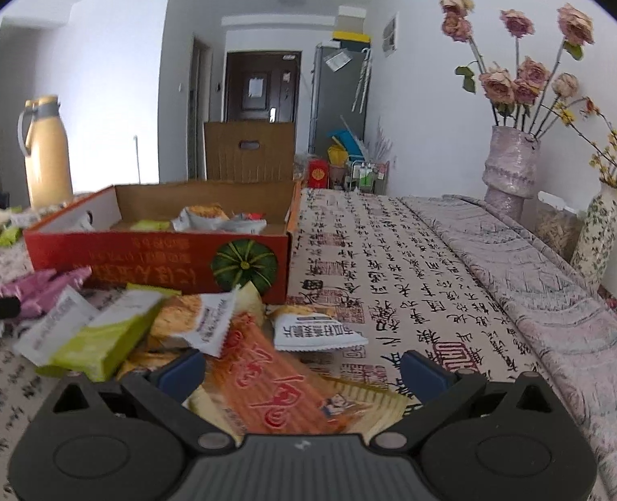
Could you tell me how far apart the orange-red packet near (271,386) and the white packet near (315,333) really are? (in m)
0.048 m
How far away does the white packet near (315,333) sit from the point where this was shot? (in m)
0.194 m
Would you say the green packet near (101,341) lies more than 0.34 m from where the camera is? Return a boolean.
false
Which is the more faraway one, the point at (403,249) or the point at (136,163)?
the point at (136,163)
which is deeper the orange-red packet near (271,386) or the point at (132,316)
the point at (132,316)
